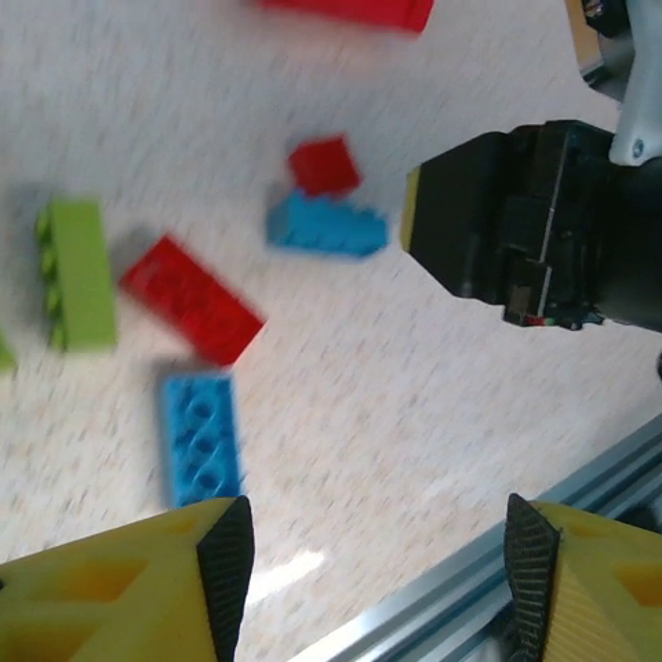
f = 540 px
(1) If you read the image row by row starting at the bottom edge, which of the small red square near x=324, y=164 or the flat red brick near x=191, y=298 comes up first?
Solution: the flat red brick
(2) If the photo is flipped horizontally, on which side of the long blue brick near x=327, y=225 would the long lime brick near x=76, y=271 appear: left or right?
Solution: right
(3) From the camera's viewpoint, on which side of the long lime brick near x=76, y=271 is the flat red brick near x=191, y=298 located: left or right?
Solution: right
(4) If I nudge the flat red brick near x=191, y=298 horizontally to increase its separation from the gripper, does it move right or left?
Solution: left
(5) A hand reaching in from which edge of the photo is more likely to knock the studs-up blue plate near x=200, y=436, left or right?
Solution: left
